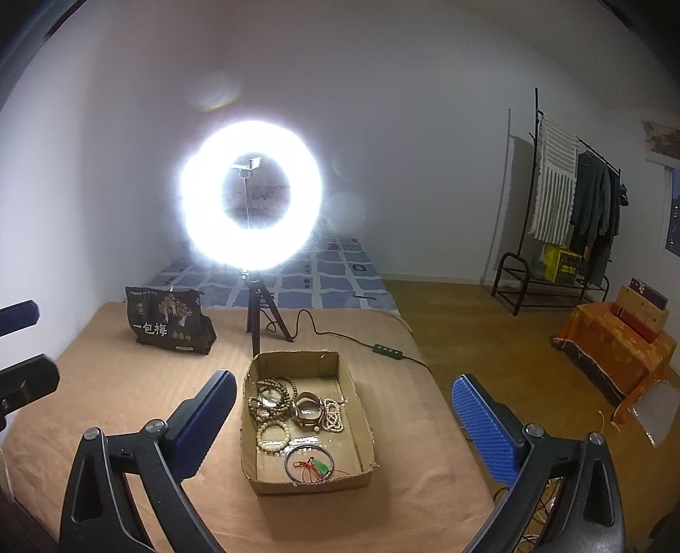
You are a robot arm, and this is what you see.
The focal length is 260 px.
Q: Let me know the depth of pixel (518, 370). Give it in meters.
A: 1.014
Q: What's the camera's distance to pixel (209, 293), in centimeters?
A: 80.1
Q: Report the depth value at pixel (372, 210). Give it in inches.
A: 66.8
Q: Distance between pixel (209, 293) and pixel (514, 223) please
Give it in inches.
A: 87.7
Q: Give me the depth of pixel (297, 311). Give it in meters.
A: 0.736
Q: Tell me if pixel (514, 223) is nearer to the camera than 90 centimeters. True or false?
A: False.
